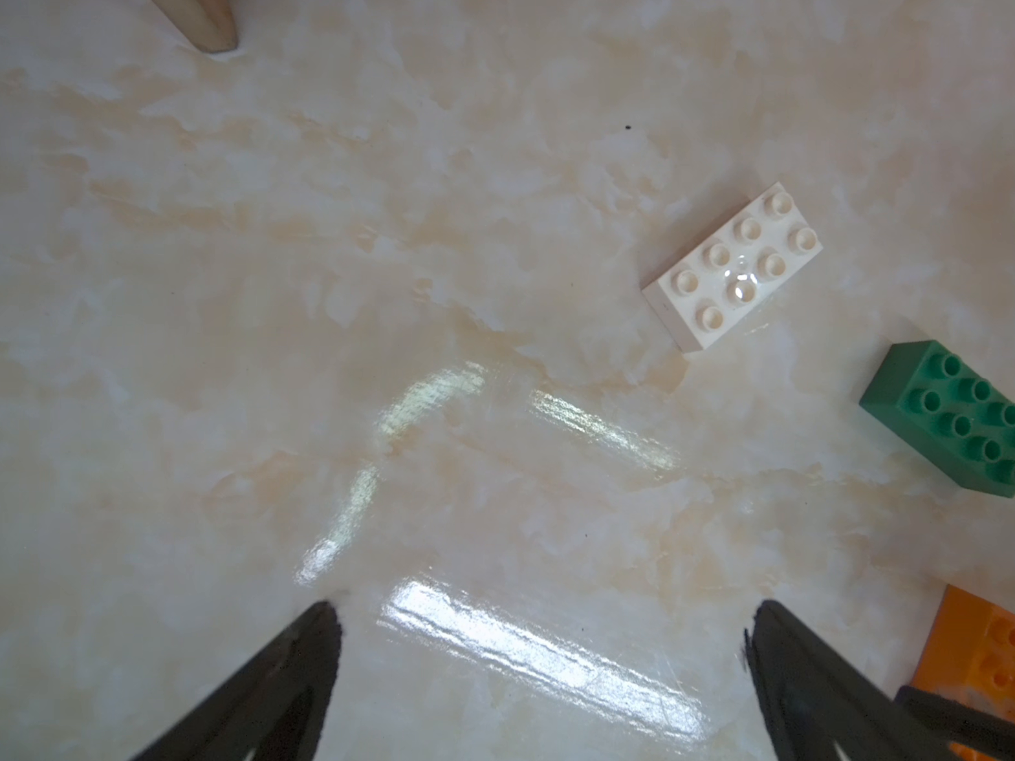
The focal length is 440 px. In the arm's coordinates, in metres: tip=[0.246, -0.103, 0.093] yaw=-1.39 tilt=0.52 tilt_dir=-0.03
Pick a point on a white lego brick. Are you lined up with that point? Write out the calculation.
White lego brick: pixel (757, 249)
Spot straight below the gripper: (526, 515)
Offset right in the image ≈ 0.090 m
Offset up in the image ≈ 0.098 m
Image right, in the arm's axes = (cos(yaw), sin(yaw)) = (cos(-1.39), sin(-1.39)) = (0.180, -0.984)
Image up, in the arm's axes = (-sin(yaw), cos(yaw)) = (0.984, 0.180)
Move = offset right × image right + offset up × image up = 0.090 × (0.180, -0.984) + 0.098 × (0.984, 0.180) = (0.113, -0.071) m
Goal = tip + move = (0.246, -0.103) + (0.113, -0.071) = (0.359, -0.174) m
Distance to move = √(0.113² + (-0.071)²) = 0.133 m
Lined up (within 0.02 m)? 0.133 ≥ 0.02, so no
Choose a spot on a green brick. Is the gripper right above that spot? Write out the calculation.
Green brick: pixel (942, 408)
Spot straight below the gripper: (526, 515)
Offset right in the image ≈ 0.170 m
Offset up in the image ≈ 0.039 m
Image right, in the arm's axes = (cos(yaw), sin(yaw)) = (cos(-1.39), sin(-1.39)) = (0.180, -0.984)
Image up, in the arm's axes = (-sin(yaw), cos(yaw)) = (0.984, 0.180)
Move = offset right × image right + offset up × image up = 0.170 × (0.180, -0.984) + 0.039 × (0.984, 0.180) = (0.069, -0.160) m
Goal = tip + move = (0.246, -0.103) + (0.069, -0.160) = (0.315, -0.263) m
Distance to move = √(0.069² + (-0.160)²) = 0.174 m
Lined up (within 0.02 m)? 0.174 ≥ 0.02, so no
